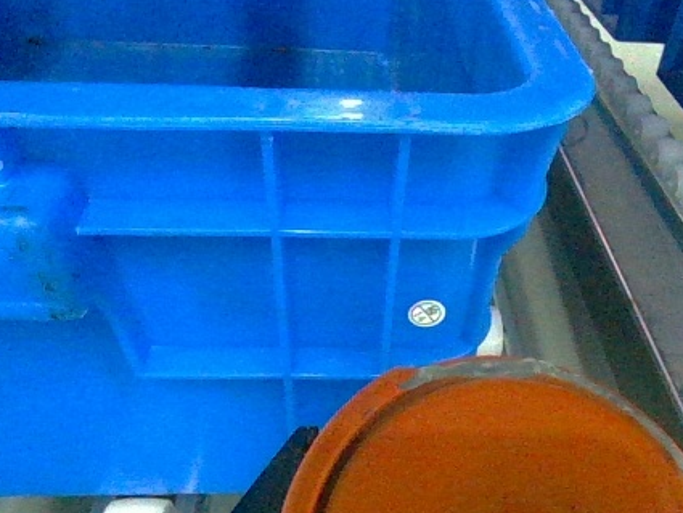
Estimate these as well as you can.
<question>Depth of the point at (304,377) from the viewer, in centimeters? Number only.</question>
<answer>17.0</answer>
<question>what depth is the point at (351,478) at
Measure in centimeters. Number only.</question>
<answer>6.3</answer>
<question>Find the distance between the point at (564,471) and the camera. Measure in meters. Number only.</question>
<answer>0.061</answer>
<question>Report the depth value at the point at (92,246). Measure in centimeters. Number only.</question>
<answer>14.1</answer>
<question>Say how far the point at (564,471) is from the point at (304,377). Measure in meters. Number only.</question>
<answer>0.114</answer>
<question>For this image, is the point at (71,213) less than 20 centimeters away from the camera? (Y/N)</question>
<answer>Y</answer>
